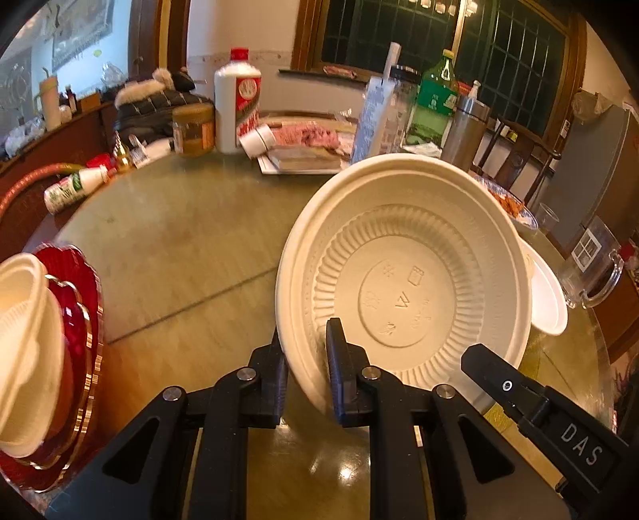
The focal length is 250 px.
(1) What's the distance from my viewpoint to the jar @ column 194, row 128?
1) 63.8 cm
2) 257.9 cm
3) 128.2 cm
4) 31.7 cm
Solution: 4) 31.7 cm
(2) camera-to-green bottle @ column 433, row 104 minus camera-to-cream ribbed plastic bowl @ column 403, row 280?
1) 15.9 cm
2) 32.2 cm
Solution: 2) 32.2 cm
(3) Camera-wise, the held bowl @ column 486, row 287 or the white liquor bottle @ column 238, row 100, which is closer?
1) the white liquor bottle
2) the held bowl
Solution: 2) the held bowl
